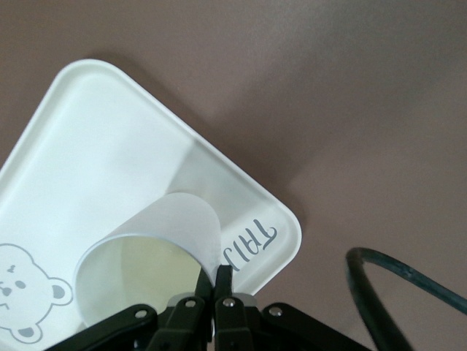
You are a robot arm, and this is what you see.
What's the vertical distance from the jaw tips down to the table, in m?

About 0.075 metres

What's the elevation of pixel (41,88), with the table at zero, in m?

About 0.000 metres

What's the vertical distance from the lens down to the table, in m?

About 0.213 metres

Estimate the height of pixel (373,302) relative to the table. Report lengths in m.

About 0.137 metres

